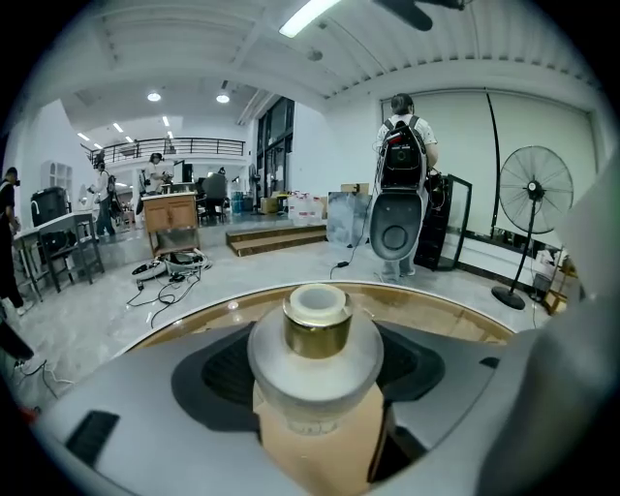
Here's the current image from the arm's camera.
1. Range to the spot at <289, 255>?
~1.756 m
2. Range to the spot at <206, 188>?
~1.922 m
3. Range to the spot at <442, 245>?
~1.273 m
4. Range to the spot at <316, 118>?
~2.713 m
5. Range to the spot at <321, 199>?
~2.875 m
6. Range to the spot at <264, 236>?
~2.114 m
